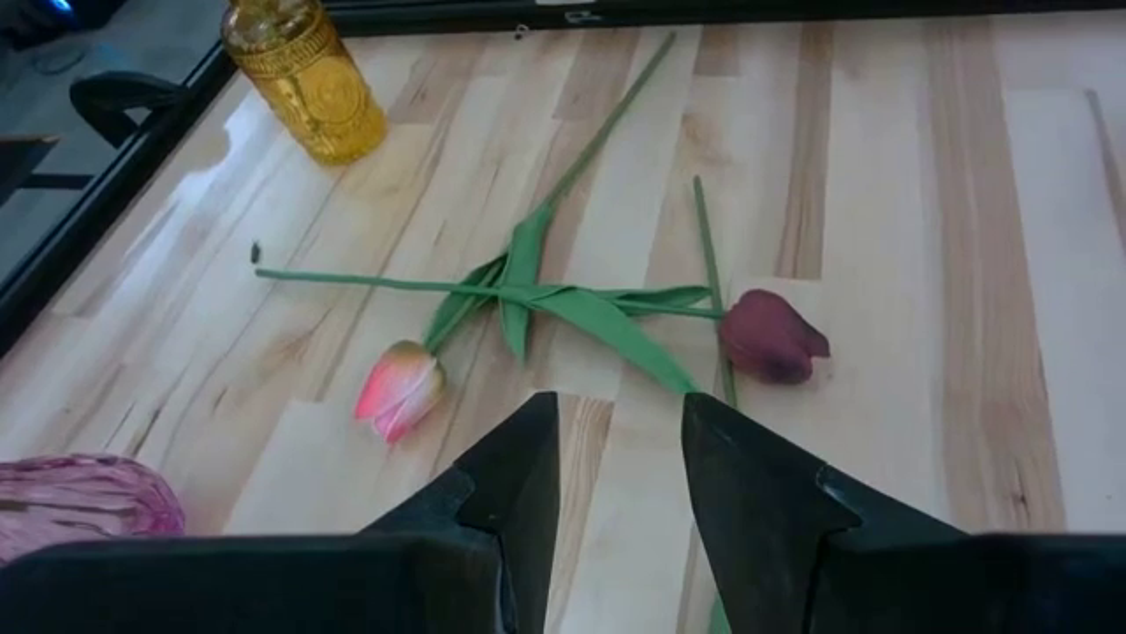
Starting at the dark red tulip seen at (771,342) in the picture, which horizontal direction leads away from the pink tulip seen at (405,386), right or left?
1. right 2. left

1

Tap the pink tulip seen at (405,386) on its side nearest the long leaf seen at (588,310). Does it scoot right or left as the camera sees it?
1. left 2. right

1

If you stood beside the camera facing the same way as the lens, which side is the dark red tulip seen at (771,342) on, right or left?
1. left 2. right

2

